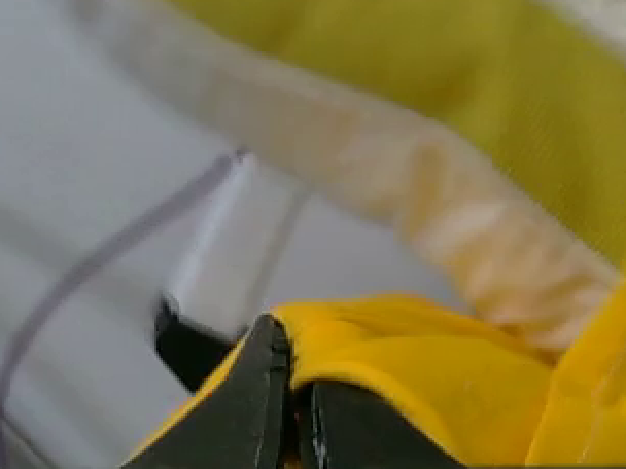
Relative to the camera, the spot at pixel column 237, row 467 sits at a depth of 79 mm.
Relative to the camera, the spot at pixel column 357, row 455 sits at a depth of 83 mm.
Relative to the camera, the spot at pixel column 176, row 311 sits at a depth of 550 mm.
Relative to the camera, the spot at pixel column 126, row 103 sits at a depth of 780 mm.
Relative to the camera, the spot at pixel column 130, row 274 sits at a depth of 816 mm.
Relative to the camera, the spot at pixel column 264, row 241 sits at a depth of 566 mm.
